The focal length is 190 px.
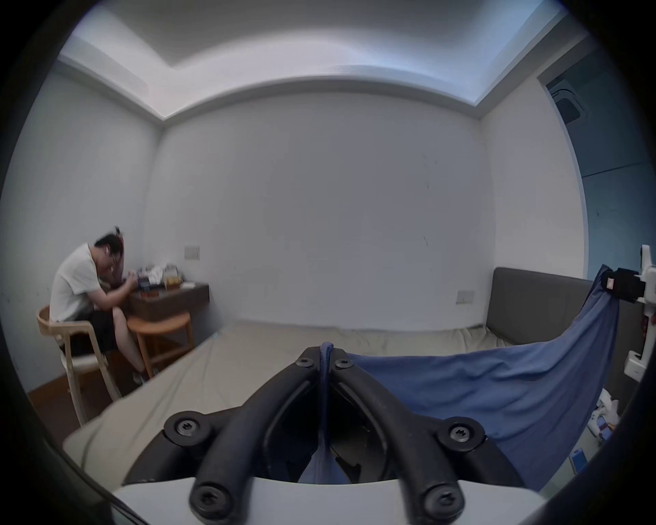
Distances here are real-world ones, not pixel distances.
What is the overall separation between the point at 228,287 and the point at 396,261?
48.86 inches

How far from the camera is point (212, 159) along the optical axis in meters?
1.284

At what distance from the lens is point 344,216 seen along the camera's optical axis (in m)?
1.264

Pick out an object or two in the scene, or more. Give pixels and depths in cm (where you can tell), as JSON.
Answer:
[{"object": "small desk", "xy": [167, 305], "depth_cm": 91.7}, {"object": "chair", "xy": [71, 333]}, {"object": "beige sheet", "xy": [248, 359], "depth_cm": 84.6}]

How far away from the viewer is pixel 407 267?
126.0 cm

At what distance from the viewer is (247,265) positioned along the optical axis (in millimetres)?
1328

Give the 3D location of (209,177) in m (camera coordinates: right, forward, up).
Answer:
(-0.971, 1.297, 0.697)

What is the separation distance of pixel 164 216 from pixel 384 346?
82.19 inches

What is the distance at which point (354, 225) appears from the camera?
126.4cm

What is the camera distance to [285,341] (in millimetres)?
1078

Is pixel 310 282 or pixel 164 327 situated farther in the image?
pixel 310 282

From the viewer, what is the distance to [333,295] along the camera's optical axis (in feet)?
4.276

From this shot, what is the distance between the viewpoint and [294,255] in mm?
1302

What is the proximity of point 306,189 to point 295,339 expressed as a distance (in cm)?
98.0

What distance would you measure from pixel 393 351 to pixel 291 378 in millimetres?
1105

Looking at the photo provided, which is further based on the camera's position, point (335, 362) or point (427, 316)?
point (427, 316)

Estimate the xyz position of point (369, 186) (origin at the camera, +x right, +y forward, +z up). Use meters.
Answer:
(0.279, 1.239, 0.526)
